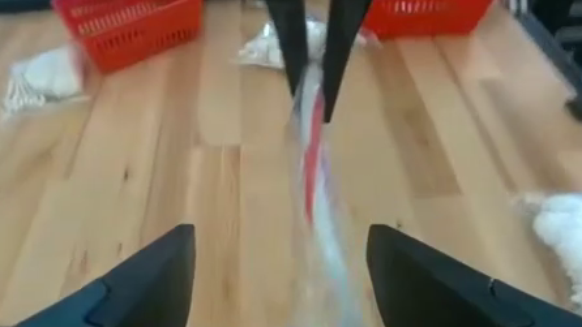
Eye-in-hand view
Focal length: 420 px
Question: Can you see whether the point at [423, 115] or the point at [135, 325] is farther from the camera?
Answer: point at [423, 115]

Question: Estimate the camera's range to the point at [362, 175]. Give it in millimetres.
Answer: 362

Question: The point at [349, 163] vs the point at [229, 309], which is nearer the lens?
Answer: point at [229, 309]

